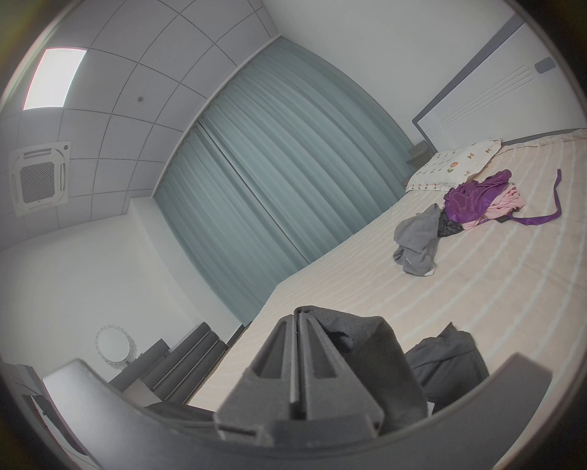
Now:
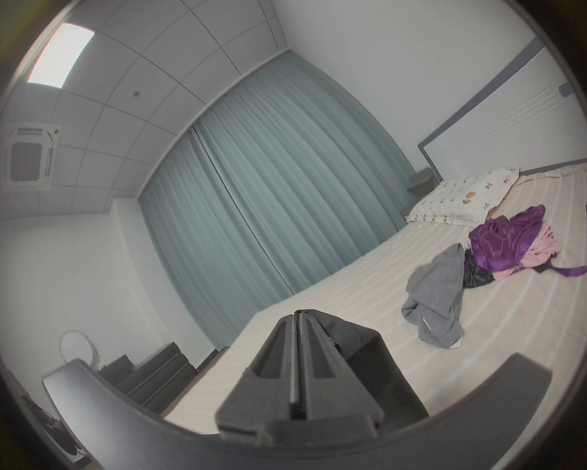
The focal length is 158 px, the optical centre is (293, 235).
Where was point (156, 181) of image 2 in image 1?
[169, 177]
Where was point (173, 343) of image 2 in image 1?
[204, 323]
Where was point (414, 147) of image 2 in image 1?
[409, 122]
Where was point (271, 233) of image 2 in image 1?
[284, 211]
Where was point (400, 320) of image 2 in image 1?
[392, 263]
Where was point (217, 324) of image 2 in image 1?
[242, 300]
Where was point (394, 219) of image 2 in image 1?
[395, 190]
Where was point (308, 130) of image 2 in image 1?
[308, 114]
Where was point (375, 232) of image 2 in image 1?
[378, 202]
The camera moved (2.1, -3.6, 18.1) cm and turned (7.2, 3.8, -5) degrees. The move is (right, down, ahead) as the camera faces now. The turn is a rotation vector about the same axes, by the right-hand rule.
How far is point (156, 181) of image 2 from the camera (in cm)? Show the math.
Same point in image 1: (169, 177)
Lens distortion: too large to triangulate
Depth by eye ≈ 190.1 cm
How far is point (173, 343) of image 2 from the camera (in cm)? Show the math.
Same point in image 1: (204, 323)
Lens distortion: too large to triangulate
Depth by eye ≈ 150.4 cm
